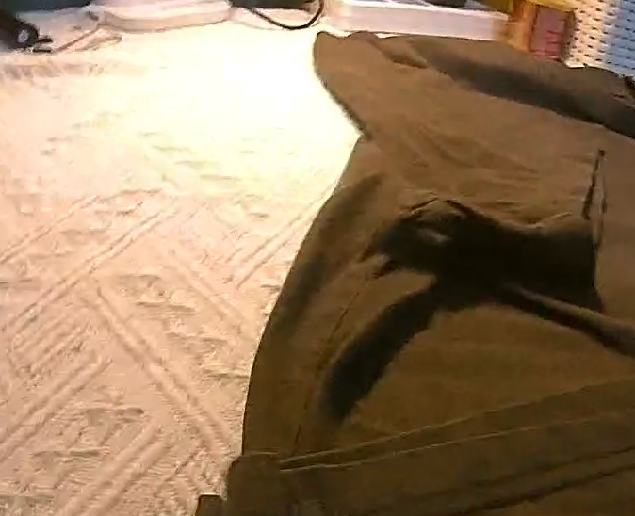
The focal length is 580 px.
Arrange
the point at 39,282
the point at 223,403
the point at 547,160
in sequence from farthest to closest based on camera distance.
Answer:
1. the point at 547,160
2. the point at 39,282
3. the point at 223,403

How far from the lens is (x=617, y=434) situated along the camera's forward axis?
15.0 centimetres

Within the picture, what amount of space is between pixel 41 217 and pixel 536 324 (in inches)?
7.22

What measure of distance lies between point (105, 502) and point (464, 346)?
113mm

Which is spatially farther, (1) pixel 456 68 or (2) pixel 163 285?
(1) pixel 456 68

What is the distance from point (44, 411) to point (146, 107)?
193mm

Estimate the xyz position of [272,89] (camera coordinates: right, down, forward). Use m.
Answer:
(-0.024, -0.098, 0.324)

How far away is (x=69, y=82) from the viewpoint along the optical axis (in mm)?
309

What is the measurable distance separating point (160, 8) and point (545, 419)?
1.346 feet

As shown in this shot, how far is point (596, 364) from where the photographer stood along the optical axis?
0.176 metres

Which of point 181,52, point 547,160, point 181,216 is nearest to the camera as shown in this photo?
point 181,216

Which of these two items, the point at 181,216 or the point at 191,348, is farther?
the point at 181,216

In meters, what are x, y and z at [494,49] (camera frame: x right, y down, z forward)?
(0.126, -0.152, 0.381)

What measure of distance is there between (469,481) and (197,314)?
94mm

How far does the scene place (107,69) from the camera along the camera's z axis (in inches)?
12.74

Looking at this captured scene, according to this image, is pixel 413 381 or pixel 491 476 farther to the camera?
pixel 413 381

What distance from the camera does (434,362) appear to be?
0.550 ft

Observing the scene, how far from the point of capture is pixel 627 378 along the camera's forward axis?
17.0cm

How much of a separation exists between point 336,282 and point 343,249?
0.64 inches

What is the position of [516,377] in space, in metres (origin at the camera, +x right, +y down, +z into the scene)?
(0.061, 0.034, 0.167)

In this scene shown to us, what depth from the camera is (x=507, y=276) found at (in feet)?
0.653

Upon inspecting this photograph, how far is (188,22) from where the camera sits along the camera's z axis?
0.421 meters

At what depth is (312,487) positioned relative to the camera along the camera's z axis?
0.127 metres
